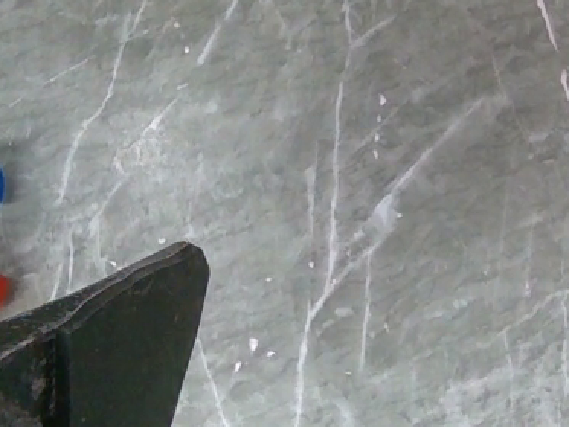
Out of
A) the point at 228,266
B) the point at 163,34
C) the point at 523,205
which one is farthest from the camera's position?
the point at 163,34

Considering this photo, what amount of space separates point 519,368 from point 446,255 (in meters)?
0.068

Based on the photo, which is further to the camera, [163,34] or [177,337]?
[163,34]

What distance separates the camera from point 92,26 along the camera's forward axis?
1.264 ft

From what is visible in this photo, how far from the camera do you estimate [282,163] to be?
1.171 feet

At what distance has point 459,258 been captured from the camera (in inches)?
13.17

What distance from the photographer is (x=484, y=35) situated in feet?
1.142

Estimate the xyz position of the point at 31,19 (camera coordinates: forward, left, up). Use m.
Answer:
(0.391, 0.136, 0.108)

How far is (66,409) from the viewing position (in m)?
0.100

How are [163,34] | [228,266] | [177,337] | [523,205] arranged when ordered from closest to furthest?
[177,337] → [523,205] → [228,266] → [163,34]

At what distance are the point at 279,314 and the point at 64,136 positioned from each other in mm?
150

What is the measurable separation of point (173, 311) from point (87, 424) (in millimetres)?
35

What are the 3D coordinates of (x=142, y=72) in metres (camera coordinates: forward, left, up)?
(0.377, 0.075, 0.077)

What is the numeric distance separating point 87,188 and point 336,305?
0.475 feet

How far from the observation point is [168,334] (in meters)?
0.137

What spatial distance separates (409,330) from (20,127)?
23.3cm

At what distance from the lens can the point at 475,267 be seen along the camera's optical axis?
333mm

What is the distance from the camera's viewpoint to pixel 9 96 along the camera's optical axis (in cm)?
38.7

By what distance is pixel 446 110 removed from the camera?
34.6 cm

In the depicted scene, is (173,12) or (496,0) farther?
(173,12)

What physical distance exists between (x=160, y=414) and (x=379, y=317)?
0.710 feet

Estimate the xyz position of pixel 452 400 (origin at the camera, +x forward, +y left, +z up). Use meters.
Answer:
(0.326, -0.085, -0.094)

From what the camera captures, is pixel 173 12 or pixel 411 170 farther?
pixel 173 12
